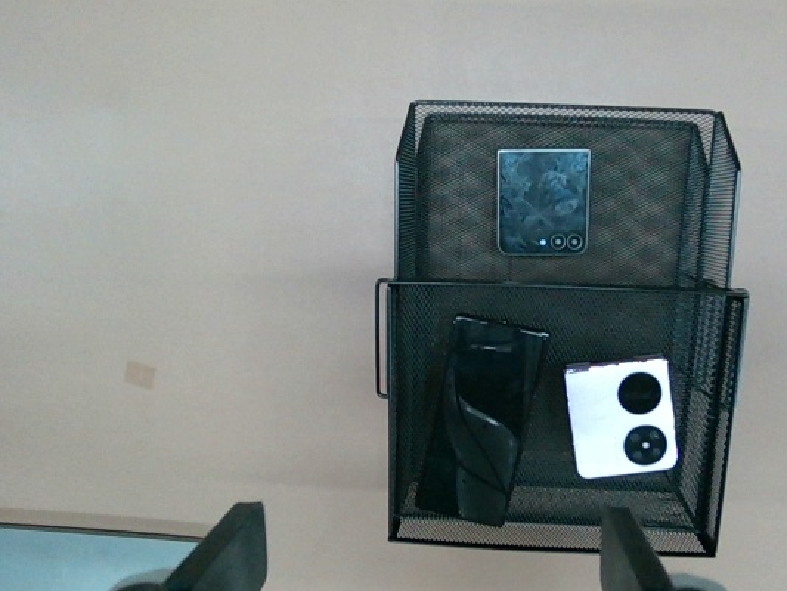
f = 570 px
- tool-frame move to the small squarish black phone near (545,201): Right by 7.3 cm, up by 11.3 cm and forward by 33.7 cm.
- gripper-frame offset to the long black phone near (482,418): Right by 1.8 cm, down by 5.1 cm and forward by 25.7 cm.
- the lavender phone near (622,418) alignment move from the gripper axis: Right by 12.0 cm and down by 4.9 cm.
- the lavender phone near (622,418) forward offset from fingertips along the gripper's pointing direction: 24.7 cm.
